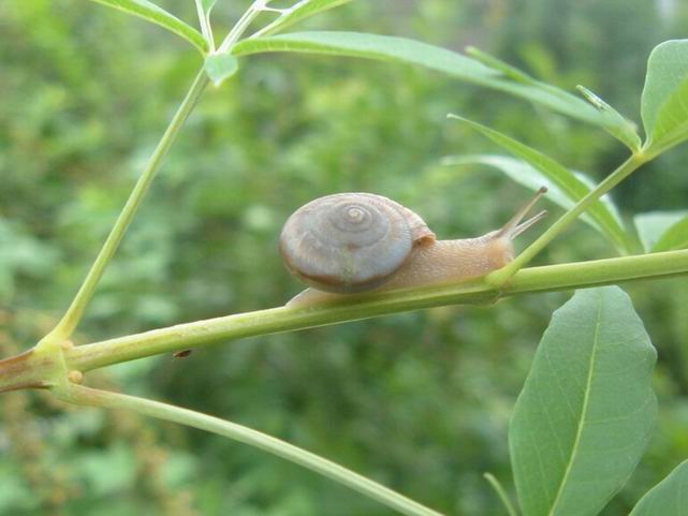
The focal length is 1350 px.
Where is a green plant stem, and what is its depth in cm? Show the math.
Position in the image: (126, 216)
Edges: (57, 340), (203, 72)
Span in pixels = √((203 - 57)² + (340 - 72)²) = 305 px
True span ≈ 3.6 cm
Depth = focal length · true span / span in pixels = 1350 · 3.6 / 305 = 15.9 cm
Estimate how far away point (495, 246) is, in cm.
16.9
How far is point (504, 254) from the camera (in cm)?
16.8
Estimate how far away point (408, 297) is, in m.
0.158
